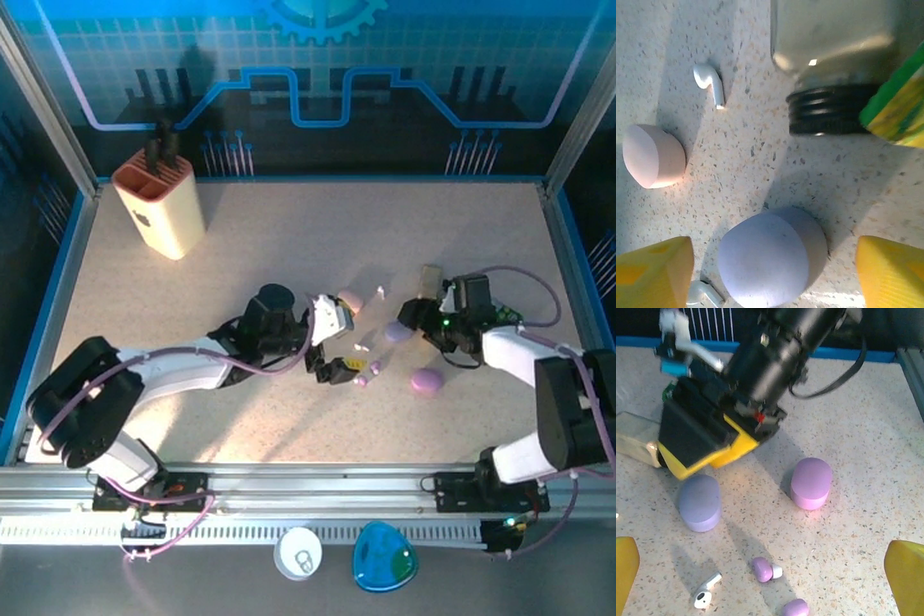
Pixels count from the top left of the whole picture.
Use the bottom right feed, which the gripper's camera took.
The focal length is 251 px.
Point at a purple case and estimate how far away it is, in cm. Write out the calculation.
Pixel: (811, 483)
Opposite edges: (805, 510), (816, 458)
Size in pixels = sqrt((816 - 805)^2 + (510 - 458)^2) = 53 px
Physical size: about 5.8 cm
Distance = focal length * physical size / size in pixels = 251 * 5.8 / 53 = 27.5 cm
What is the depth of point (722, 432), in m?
0.186
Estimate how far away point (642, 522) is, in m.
0.261
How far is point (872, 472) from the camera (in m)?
0.299
